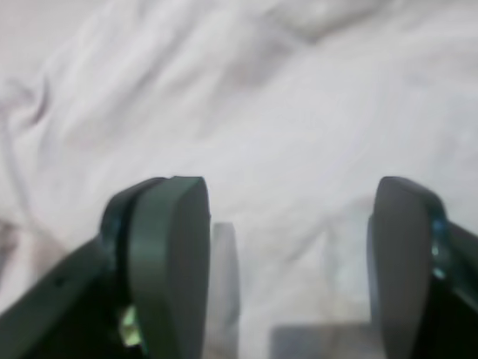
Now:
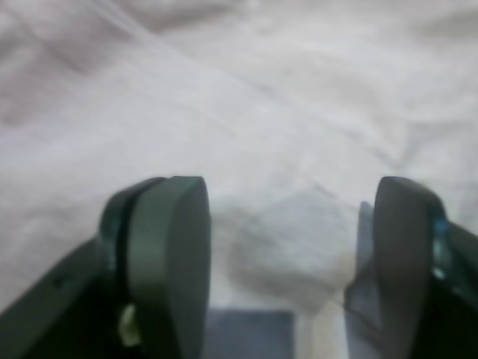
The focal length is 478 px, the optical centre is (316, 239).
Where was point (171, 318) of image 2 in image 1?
on the gripper
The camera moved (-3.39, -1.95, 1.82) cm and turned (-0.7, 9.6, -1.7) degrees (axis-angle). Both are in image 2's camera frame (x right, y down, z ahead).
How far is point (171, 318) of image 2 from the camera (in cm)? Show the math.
Match in image 1: it moves with the camera, so can't triangulate
Depth by eye ≈ 8.2 cm
